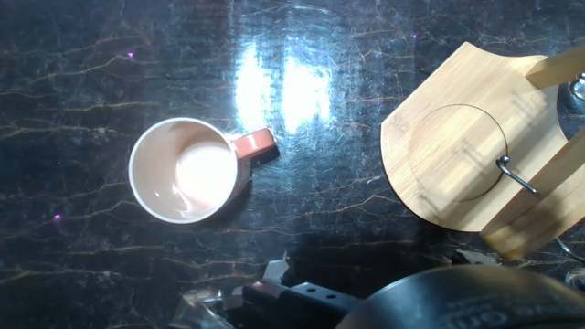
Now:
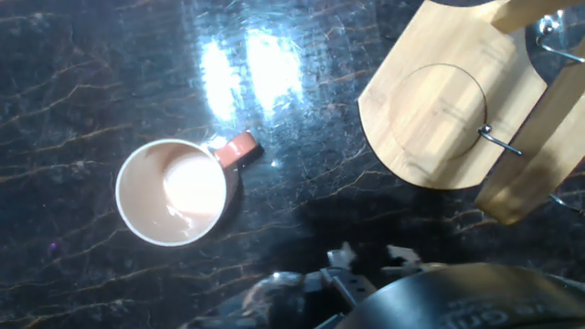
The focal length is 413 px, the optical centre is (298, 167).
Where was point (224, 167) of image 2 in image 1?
[239, 158]
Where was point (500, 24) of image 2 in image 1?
[534, 78]
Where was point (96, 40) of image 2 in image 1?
[144, 18]
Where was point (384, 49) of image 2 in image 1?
[416, 81]
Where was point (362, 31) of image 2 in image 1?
[398, 59]
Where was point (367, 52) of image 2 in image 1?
[399, 80]
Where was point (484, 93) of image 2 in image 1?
[507, 143]
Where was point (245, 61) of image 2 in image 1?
[280, 66]
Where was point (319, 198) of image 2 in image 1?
[324, 212]
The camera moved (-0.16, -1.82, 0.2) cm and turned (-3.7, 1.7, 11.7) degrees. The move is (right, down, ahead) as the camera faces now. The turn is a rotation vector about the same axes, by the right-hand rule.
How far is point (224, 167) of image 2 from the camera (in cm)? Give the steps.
In image 1: (239, 158)
Lens distortion: small
Without the rotation = (239, 158) rotated by (3.7, -1.7, -11.7) degrees = (223, 145)
Parallax in y = 145 - 167 = -22 px
Pixels from centre = 145 - 167 = -22 px
Depth = (focal length × move down - pixels from centre × move ahead) / parallax = (413 × (-1.82) - (-22) × 0.2) / (-22) = (-751.66 - (-4.4)) / (-22) = -747.26 / (-22) = 34.0 cm
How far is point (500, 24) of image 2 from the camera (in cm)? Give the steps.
In image 1: (534, 78)
Lens distortion: small
Without the rotation = (534, 78) rotated by (3.7, -1.7, -11.7) degrees = (497, 6)
Parallax in y = 6 - 24 = -18 px
Pixels from centre = 6 - 167 = -161 px
Depth = (focal length × move down - pixels from centre × move ahead) / parallax = (413 × (-1.82) - (-161) × 0.2) / (-18) = (-751.66 - (-32.2)) / (-18) = -719.46 / (-18) = 40.0 cm
